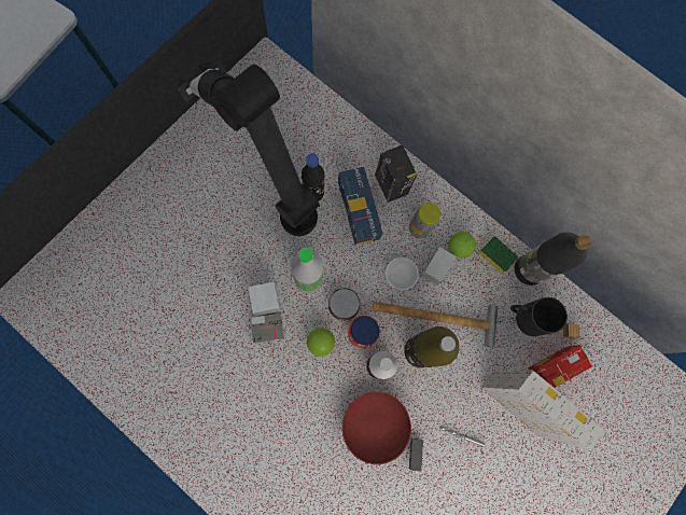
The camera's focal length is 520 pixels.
i need the depth for the bowl at (376, 428)
(Unit: m) Tell me briefly. -> About 1.33 meters from the camera.
Find the depth of the point at (254, 300). (Unit: m) Tell me briefly. -> The depth is 1.33 meters.
For this image, determine the depth of the sponge at (498, 254). (Unit: m) Tell me briefly. -> About 1.42 meters.
Tell me how far into the scene the block at (416, 455) sits, measured from the camera. (Unit: m) Tell me briefly. -> Maybe 1.30 meters.
For the point at (409, 131) and the box at (360, 206), which is farther from the camera? Tell me briefly. -> The more distant is the point at (409, 131).
Please tell me the depth of the point at (586, 281) as seen from the camera. (Unit: m) Tell me briefly. -> I'd say 1.89 meters.
Say the depth of the point at (405, 360). (Unit: m) Tell me briefly. -> About 1.38 meters.
